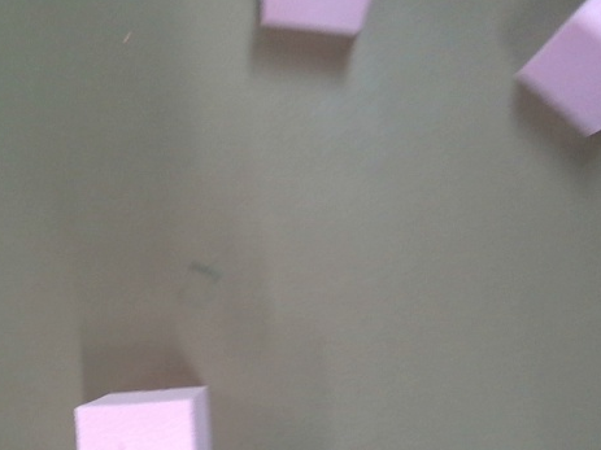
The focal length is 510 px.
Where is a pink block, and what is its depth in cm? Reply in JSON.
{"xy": [319, 7], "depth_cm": 29.0}
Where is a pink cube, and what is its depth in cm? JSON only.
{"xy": [588, 71], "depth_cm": 27.1}
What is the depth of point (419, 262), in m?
0.304
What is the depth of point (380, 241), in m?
0.307
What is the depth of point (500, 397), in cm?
29.5
